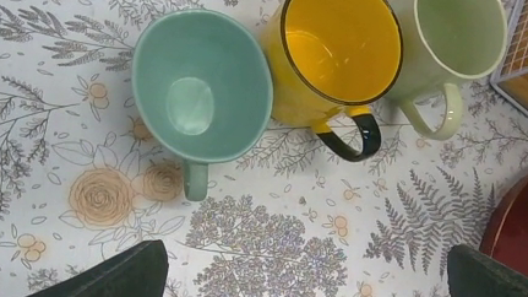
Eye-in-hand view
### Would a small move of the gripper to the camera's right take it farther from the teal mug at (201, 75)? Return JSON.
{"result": "yes"}

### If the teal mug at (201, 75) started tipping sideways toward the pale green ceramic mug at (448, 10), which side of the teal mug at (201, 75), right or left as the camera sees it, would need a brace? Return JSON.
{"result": "right"}

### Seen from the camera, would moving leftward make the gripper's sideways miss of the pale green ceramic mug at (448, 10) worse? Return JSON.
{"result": "yes"}

